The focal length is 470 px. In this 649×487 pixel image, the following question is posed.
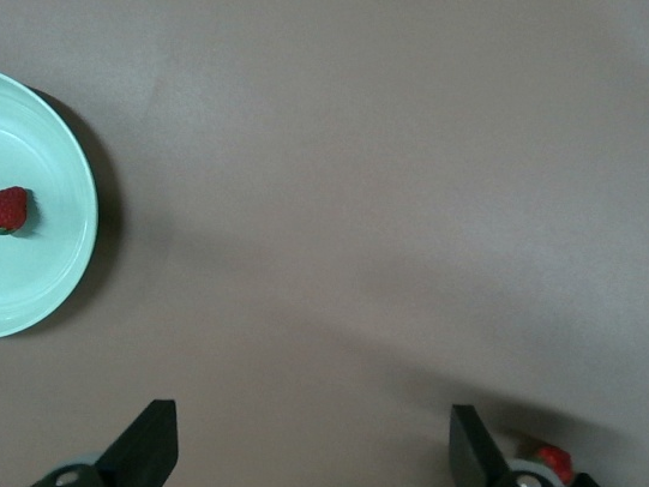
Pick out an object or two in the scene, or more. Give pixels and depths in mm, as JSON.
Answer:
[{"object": "plate", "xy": [65, 276], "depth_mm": 357}]

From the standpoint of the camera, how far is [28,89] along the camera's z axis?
0.331 m

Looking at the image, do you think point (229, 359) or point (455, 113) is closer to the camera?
point (455, 113)

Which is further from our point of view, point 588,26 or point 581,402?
point 581,402

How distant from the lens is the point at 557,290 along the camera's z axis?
364 millimetres

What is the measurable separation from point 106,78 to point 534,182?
335 millimetres

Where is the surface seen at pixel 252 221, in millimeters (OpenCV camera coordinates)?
(-55, -17, 363)

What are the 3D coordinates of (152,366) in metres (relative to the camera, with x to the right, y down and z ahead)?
(-0.138, 0.099, 0.376)

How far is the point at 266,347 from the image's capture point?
14.69 inches

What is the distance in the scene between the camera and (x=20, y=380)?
0.379 metres

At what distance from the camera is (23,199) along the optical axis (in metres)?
0.355

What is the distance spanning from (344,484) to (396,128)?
29.4 cm

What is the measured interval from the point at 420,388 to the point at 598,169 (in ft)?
0.730

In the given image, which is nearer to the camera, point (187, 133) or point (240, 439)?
point (187, 133)

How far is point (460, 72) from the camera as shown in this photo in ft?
1.142

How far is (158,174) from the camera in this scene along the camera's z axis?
14.19 inches

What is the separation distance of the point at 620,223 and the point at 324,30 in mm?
274

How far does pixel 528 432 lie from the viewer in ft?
1.239
